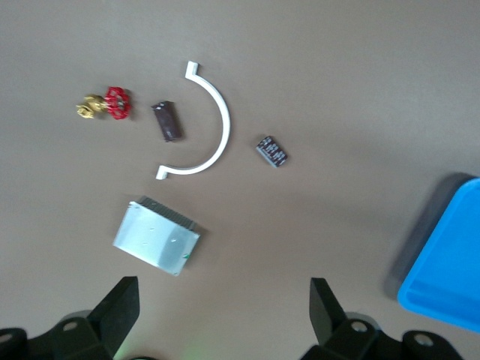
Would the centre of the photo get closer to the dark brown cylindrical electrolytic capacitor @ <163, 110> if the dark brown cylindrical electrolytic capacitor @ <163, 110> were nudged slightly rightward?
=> yes
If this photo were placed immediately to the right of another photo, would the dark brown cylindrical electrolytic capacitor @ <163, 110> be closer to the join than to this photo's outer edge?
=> yes
